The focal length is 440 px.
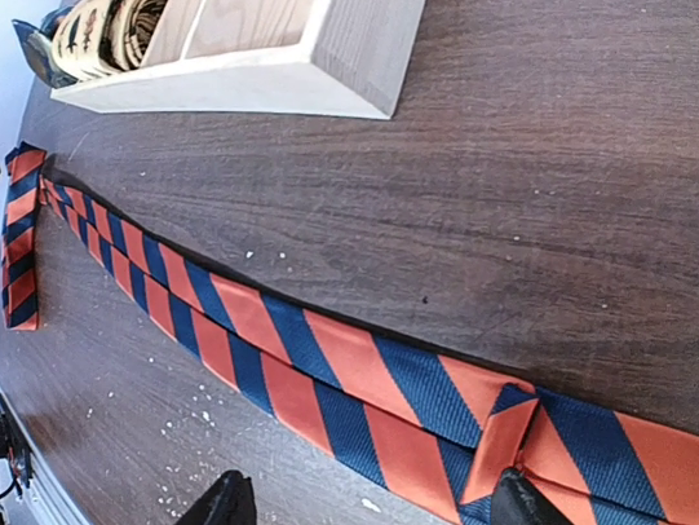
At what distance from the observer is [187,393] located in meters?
0.23

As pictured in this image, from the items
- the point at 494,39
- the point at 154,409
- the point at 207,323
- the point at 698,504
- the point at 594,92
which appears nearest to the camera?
the point at 698,504

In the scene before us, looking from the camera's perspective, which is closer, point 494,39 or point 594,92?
point 594,92

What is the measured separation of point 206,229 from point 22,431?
19.68 inches

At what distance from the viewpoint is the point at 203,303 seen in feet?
0.71

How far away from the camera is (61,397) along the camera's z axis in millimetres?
350

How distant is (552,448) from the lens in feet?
0.39

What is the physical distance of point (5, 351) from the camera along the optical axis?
1.676 feet

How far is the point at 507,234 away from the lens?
0.14 meters

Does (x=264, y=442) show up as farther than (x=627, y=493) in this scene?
Yes

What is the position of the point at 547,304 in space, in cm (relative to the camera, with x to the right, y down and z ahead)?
(6.2, 1.3, 12.9)

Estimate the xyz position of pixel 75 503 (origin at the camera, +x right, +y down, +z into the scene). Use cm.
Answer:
(-27.7, 24.2, 33.6)

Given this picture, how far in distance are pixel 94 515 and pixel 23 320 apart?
229 millimetres

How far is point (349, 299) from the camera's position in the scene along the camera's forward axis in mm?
171

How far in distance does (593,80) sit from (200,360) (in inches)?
8.42

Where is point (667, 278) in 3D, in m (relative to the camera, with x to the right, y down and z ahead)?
(0.095, 0.005, 0.107)

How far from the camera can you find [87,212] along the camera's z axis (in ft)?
1.06

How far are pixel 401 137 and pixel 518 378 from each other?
9.8cm

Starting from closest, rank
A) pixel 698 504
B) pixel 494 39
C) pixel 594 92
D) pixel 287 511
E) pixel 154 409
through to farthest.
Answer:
pixel 698 504
pixel 594 92
pixel 494 39
pixel 287 511
pixel 154 409

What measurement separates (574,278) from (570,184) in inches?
1.19

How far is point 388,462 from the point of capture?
5.79 inches

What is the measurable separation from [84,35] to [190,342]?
185 mm

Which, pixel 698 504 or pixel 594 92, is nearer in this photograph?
pixel 698 504
